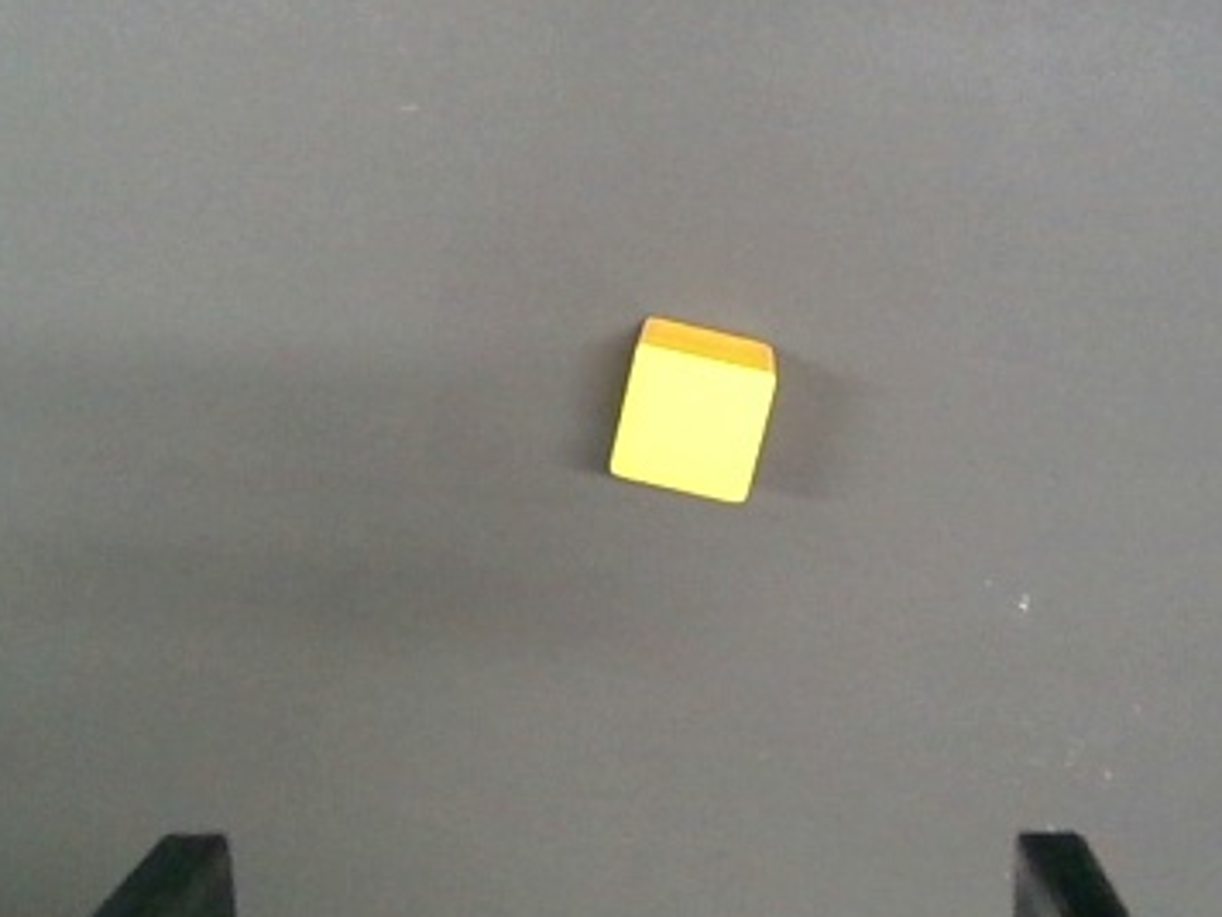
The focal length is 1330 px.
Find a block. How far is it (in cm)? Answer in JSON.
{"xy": [695, 410], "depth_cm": 47.0}
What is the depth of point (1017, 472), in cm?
52.8
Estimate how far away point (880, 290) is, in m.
0.510
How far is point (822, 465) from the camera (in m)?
0.529
